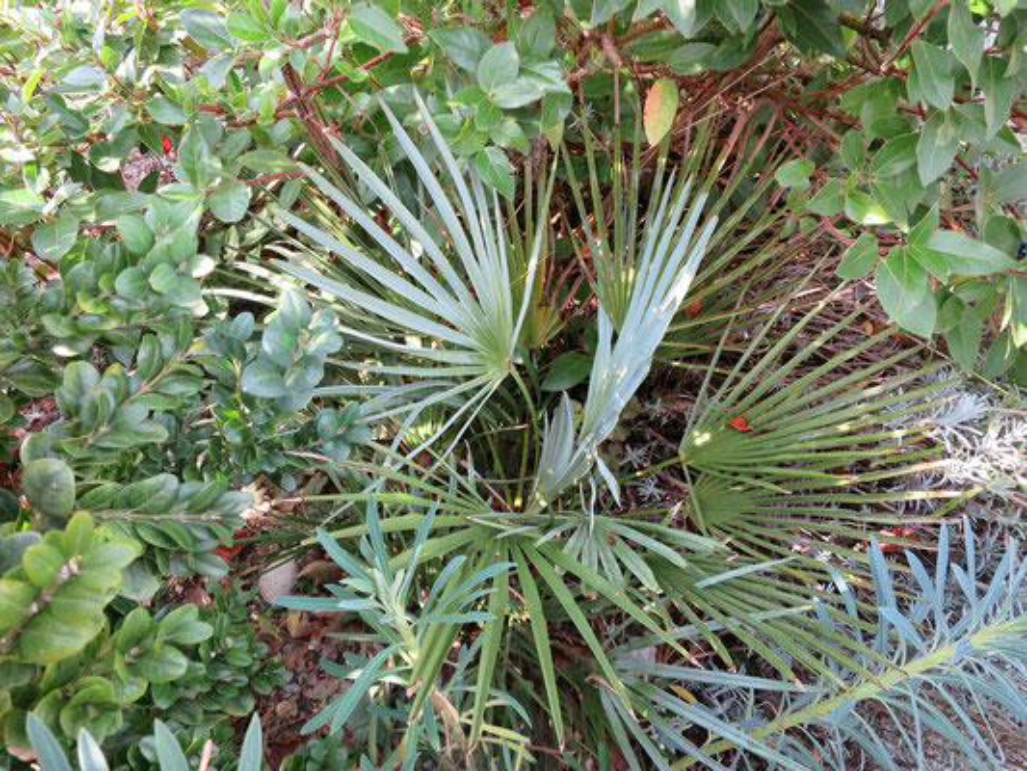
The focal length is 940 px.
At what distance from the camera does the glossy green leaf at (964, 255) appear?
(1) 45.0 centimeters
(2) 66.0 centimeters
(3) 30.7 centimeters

(2)

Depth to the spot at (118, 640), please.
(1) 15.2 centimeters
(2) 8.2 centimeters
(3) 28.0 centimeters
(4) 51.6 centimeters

(4)

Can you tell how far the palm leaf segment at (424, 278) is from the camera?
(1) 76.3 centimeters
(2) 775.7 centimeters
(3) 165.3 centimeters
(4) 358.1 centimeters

(1)

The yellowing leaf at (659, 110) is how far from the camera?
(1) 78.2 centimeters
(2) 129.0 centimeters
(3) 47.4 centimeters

(1)

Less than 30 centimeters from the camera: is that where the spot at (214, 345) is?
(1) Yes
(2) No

(2)

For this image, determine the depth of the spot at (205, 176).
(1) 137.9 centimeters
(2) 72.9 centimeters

(2)

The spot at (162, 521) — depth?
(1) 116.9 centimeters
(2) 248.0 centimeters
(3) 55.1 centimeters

(3)

